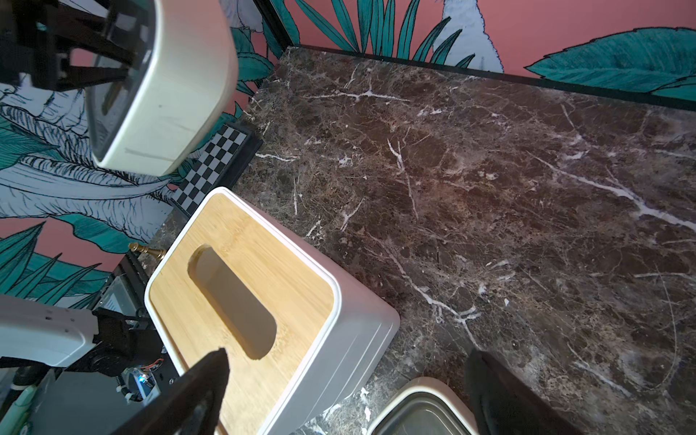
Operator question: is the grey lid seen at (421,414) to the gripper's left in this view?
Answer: no
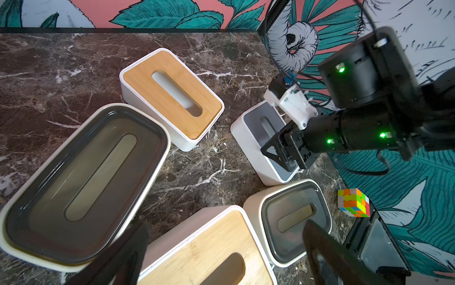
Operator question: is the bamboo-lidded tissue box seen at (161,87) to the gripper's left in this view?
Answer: yes
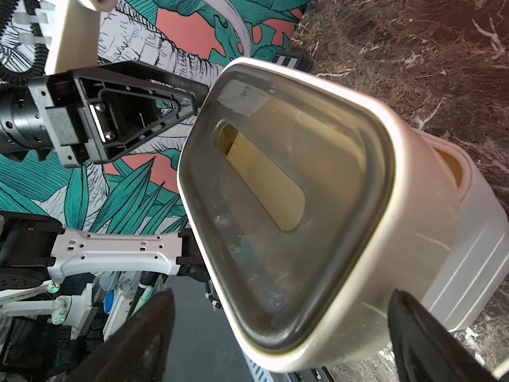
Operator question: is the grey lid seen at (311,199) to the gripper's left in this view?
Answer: no
